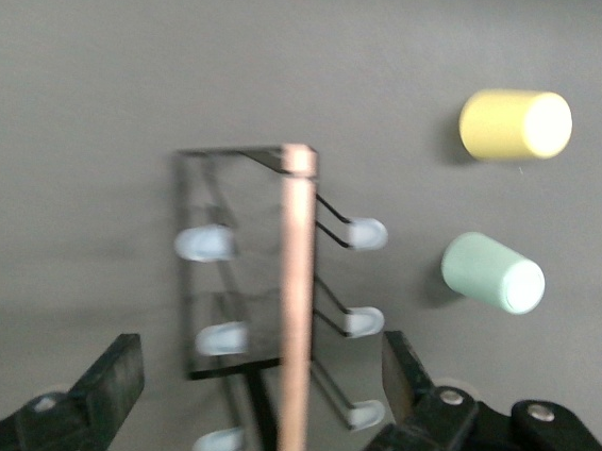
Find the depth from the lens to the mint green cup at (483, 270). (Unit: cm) Close to 43.7cm.
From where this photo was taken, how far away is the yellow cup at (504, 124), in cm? About 41.0cm from the camera.
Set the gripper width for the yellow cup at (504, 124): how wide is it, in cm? About 7.1cm, judging by the image.
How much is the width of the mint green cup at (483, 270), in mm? Somewhere near 64mm.
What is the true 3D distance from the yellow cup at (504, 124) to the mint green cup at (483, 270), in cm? Somewhere around 15.3cm.
